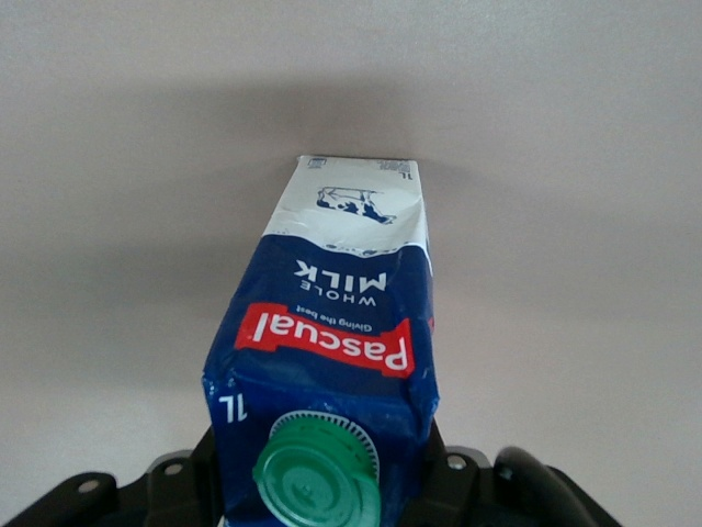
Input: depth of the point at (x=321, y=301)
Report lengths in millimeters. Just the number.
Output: 141
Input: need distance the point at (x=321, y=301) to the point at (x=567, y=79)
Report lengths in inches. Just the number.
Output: 8.0
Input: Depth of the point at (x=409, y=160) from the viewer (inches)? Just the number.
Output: 10.4
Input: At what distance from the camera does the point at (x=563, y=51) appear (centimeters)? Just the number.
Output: 23.4
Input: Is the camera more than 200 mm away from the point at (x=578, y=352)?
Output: Yes
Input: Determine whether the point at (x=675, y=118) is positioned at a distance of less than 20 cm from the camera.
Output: No
